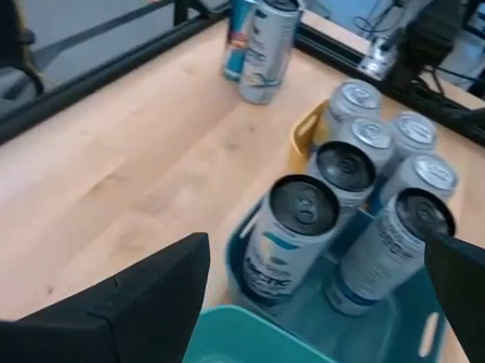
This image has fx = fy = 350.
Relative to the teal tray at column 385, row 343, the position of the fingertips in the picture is higher.
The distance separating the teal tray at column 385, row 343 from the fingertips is 308 mm.
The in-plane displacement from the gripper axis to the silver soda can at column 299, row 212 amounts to 3 mm to the left and 45 mm down.
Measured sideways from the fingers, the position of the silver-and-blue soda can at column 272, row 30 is 33 mm to the left.
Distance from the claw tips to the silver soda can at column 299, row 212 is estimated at 139 mm.
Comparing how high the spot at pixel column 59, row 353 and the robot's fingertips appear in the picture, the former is lower.
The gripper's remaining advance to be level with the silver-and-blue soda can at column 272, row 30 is 412 mm.
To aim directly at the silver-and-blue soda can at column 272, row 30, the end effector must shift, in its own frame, up.
